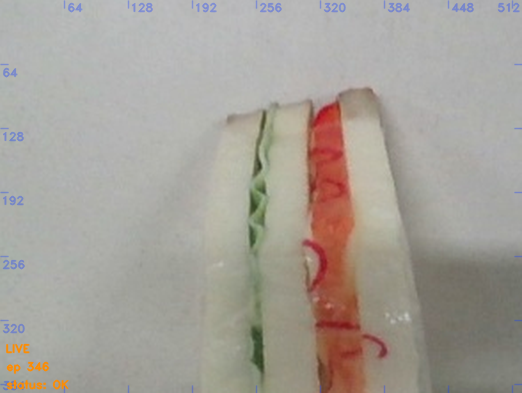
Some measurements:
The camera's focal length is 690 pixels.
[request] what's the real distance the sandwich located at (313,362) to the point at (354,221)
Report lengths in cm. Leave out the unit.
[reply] 4.0
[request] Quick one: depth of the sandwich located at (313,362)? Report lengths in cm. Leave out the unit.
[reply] 15.4
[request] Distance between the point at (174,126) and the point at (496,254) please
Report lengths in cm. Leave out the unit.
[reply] 10.9
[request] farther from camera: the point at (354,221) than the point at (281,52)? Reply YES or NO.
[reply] NO
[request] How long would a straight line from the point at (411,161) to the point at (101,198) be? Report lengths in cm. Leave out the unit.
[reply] 9.9
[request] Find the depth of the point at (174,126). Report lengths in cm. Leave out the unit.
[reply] 22.2
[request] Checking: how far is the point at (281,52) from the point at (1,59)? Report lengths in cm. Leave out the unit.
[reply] 8.9
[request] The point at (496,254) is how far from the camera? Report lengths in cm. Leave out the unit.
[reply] 21.0
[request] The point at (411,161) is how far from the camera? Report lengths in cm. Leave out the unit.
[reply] 21.2
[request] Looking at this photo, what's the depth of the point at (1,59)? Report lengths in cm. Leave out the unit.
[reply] 22.8
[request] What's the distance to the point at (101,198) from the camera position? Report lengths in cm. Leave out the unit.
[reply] 22.7
